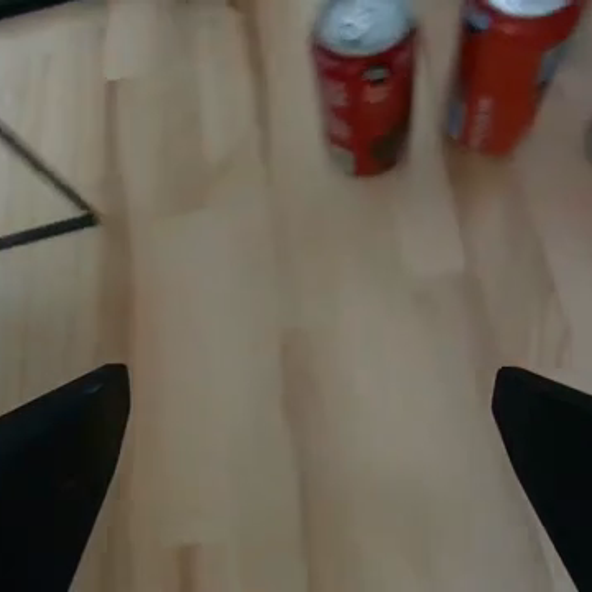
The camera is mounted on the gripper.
If a gripper meant to grasp the leftmost of the red can @ 518,32 or the placed can @ 365,27 in the image slipped onto the other one, which did it end up grasping? the red can
To approach the red can @ 518,32, should a gripper at the image's centre head right or left in the picture? right
